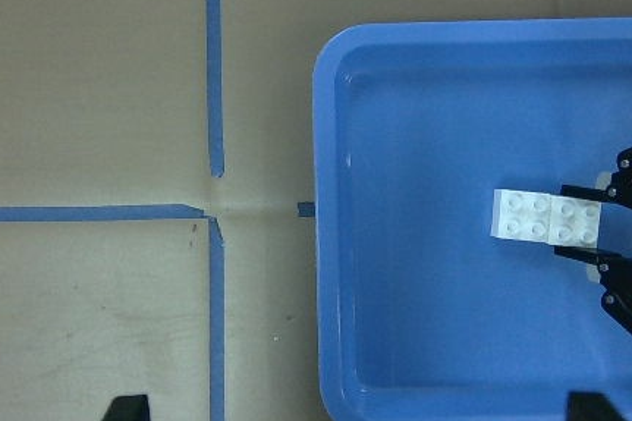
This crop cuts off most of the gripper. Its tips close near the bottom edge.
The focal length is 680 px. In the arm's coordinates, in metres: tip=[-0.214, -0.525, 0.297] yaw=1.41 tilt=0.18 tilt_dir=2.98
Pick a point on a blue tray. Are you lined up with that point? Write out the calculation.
Blue tray: at (459, 333)
Spot straight below the gripper: (333, 277)
Gap right in the image ≈ 0.085 m
Gap up in the image ≈ -0.042 m
Image right, in the arm's axes = (cos(yaw), sin(yaw)) = (cos(1.41), sin(1.41)) = (0.160, 0.987)
Image up, in the arm's axes = (-sin(yaw), cos(yaw)) = (-0.987, 0.160)
Move = gap right · image right + gap up · image up = 0.085 · (0.160, 0.987) + (-0.042) · (-0.987, 0.160) = (0.055, 0.077) m
Target = tip + move = (-0.214, -0.525) + (0.055, 0.077) = (-0.159, -0.448) m
Distance to move = √(0.055² + 0.077²) = 0.095 m
Lined up (within 0.02 m)? 0.095 ≥ 0.02, so no
